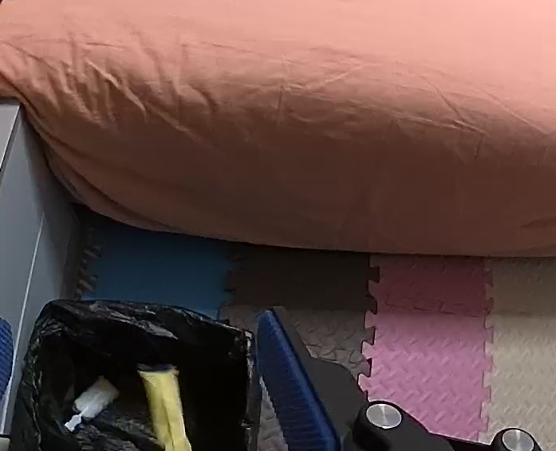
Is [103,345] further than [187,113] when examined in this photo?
Yes

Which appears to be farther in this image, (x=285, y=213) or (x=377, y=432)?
(x=285, y=213)

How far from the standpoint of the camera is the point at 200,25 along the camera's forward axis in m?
0.638

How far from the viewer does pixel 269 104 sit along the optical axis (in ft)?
2.115

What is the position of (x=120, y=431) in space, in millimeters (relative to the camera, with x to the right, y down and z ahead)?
(-260, 374, 793)

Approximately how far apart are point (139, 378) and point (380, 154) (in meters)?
0.542

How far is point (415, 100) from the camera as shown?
669mm

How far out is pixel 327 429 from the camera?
8.2cm

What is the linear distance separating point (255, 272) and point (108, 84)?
49.9cm

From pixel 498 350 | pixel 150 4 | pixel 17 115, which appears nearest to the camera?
pixel 17 115

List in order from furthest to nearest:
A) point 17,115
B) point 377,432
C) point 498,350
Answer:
point 498,350, point 17,115, point 377,432

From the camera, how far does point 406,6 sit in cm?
72.4

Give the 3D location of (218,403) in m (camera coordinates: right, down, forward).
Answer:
(-0.086, 0.293, 0.771)

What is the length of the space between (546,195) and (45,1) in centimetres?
90.7

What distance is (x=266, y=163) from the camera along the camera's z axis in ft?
2.363

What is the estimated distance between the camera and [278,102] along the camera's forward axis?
2.118 ft

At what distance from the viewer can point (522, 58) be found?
72.6 cm

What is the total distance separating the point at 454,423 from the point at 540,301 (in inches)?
14.55

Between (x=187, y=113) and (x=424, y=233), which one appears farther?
(x=424, y=233)

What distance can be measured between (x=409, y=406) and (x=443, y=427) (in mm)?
92

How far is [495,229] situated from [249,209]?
50.1 cm

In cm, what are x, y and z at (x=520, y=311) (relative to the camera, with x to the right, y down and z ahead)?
(57.8, 19.7, 103.5)

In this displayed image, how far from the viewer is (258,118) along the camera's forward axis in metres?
0.652
